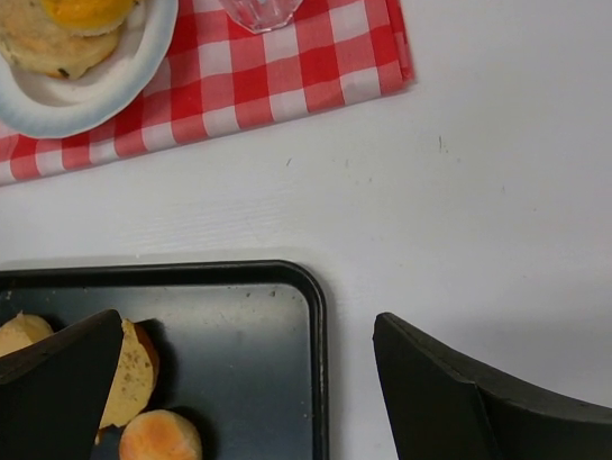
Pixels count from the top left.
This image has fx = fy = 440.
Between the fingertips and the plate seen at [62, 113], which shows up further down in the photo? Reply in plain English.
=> In the photo, the fingertips appear further down.
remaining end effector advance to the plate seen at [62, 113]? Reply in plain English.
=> 26 centimetres.
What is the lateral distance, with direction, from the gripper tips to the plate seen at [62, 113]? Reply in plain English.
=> 17 centimetres left, roughly.
